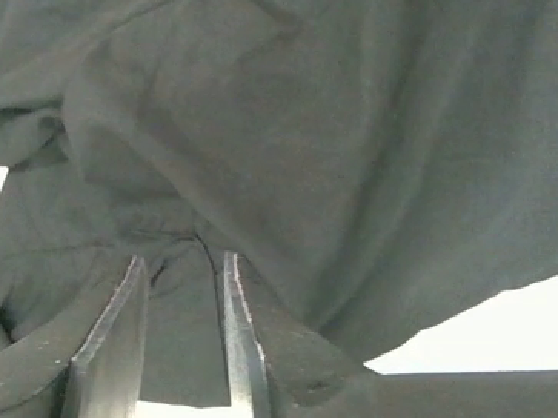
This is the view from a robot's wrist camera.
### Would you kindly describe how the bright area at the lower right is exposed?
Overexposed, almost pure white

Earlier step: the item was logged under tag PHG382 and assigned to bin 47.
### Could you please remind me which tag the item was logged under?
The item was logged under tag PHG382.

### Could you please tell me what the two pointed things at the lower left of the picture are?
They appear to be the metallic-looking fingers of the gripper.

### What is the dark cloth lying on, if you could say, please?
A white surface

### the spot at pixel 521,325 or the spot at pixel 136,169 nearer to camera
The spot at pixel 521,325.

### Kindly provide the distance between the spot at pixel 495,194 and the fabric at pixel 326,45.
101 millimetres.

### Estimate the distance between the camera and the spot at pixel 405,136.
275 millimetres.

